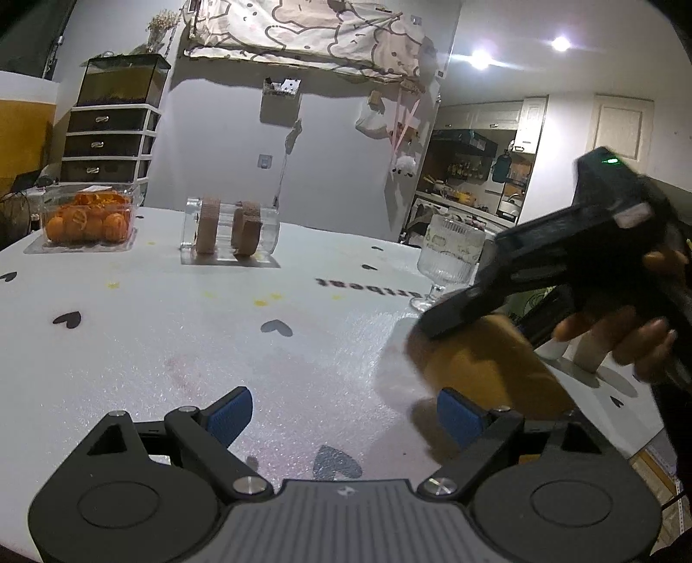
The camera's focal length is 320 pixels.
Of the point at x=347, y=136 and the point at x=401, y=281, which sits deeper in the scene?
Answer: The point at x=347, y=136, it's more distant.
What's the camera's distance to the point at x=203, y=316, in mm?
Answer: 266 millimetres.
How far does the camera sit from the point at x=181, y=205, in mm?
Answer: Approximately 1112 millimetres.
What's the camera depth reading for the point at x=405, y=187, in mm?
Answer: Estimated at 1325 millimetres.
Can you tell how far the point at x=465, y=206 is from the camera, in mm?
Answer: Its depth is about 2596 millimetres.
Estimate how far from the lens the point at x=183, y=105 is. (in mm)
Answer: The point at x=183, y=105 sits about 927 millimetres away.
